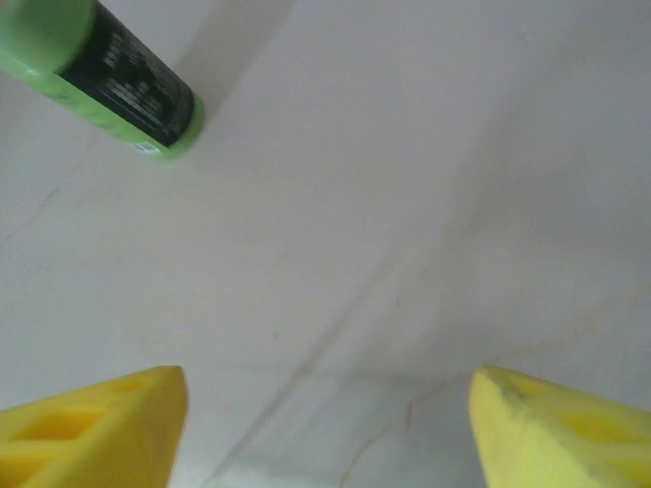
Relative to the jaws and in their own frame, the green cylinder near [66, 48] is 11 cm to the left, 7 cm up and 11 cm forward.
